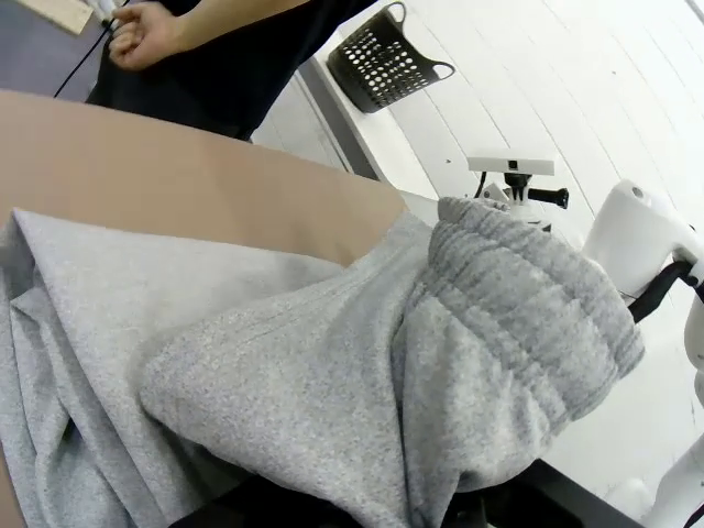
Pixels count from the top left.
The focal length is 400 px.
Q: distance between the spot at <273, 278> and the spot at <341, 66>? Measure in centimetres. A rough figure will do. 73
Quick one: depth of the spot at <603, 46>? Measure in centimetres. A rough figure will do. 134
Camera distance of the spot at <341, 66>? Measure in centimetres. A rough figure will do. 84
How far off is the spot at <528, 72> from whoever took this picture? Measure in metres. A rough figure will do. 1.48
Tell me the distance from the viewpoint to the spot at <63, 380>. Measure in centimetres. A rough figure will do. 13
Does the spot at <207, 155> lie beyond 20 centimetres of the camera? yes
